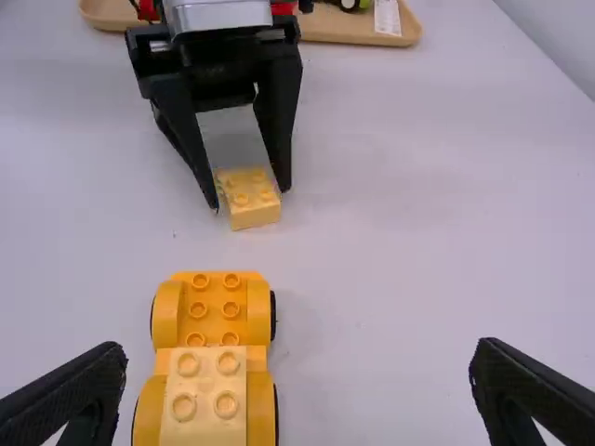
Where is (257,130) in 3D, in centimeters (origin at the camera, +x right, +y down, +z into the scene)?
(-3.5, -8.1, 30.5)

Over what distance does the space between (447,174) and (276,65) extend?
0.168m

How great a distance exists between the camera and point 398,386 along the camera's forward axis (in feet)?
0.630

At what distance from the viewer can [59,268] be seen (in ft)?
0.686

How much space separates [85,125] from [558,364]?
0.363 metres

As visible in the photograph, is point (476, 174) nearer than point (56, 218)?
No

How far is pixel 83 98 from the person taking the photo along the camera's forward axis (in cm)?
30.2

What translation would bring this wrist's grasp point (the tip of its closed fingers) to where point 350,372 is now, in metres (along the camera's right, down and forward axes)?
(0.027, 0.042, 0.099)

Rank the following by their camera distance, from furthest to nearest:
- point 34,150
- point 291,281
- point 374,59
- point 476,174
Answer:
point 374,59
point 476,174
point 34,150
point 291,281

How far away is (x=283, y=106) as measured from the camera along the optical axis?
22.3 centimetres

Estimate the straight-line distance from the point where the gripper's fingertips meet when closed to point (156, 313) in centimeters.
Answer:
9.9

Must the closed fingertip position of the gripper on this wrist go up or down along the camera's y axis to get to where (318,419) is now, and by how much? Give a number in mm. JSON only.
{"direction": "down", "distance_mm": 60}

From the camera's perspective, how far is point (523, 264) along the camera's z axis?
0.252 m

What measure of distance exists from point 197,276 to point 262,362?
0.184 ft

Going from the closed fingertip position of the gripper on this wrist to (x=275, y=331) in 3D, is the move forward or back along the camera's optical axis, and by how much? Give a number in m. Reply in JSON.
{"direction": "forward", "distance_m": 0.089}

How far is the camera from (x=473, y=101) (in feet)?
1.225

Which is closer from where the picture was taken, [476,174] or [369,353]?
[369,353]

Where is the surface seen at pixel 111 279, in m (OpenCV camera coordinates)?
(-0.108, 0.030, 0.209)

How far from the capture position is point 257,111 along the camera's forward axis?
0.856 feet

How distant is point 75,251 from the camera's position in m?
0.217

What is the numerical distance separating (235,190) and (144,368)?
11.4 cm

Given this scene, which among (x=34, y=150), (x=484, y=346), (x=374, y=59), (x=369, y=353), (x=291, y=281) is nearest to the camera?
(x=484, y=346)

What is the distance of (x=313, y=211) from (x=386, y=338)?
98mm

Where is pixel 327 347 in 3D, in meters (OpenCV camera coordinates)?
(0.016, 0.066, 0.200)

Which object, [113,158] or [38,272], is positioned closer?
[38,272]

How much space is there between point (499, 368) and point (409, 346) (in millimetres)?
130

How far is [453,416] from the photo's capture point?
186 millimetres
